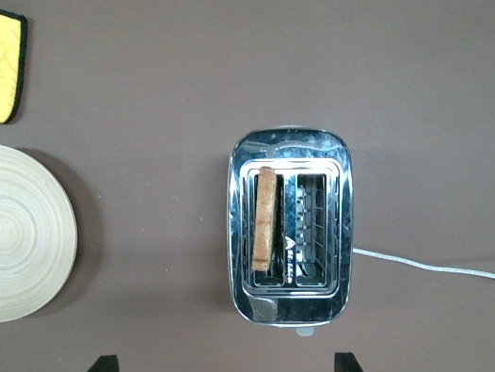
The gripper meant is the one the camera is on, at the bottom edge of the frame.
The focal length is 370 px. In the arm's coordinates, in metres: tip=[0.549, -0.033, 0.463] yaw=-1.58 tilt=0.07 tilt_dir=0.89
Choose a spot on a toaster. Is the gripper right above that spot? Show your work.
Toaster: at (302, 291)
Going straight down, the gripper lands at: (252, 259)
Gap right in the picture ≈ 0.060 m
Gap up in the picture ≈ -0.042 m
Picture right, in the arm's axes = (cos(yaw), sin(yaw)) = (cos(-1.58), sin(-1.58)) = (-0.009, -1.000)
Picture up, in the arm's axes = (-sin(yaw), cos(yaw)) = (1.000, -0.009)
Move = gap right × picture right + gap up × picture up = 0.060 × (-0.009, -1.000) + (-0.042) × (1.000, -0.009) = (-0.043, -0.060) m
Target = tip + move = (0.549, -0.033) + (-0.043, -0.060) = (0.506, -0.093) m
Distance to move = √((-0.043)² + (-0.060)²) = 0.074 m
Lined up (within 0.02 m)? 0.074 ≥ 0.02, so no
